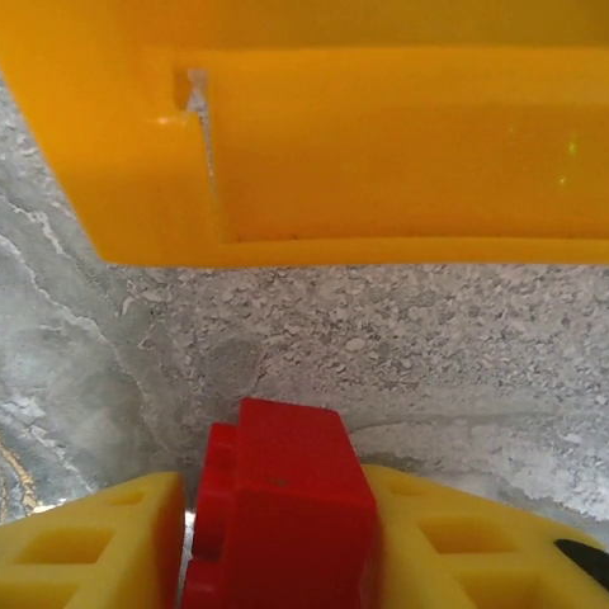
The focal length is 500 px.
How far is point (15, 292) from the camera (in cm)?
9.1
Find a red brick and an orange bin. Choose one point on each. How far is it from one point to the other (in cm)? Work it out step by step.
Red brick: pixel (278, 495), depth ≈ 6.6 cm
Orange bin: pixel (386, 140), depth ≈ 4.7 cm
Offset in the image plane ≈ 4.2 cm
Depth offset = 6.6 - 4.7 = 1.9 cm
Distance = √(offset in the image plane² + depth offset²) = √(4.2² + 1.9²) = 4.6 cm
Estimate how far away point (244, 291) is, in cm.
9.1
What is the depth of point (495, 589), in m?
0.06
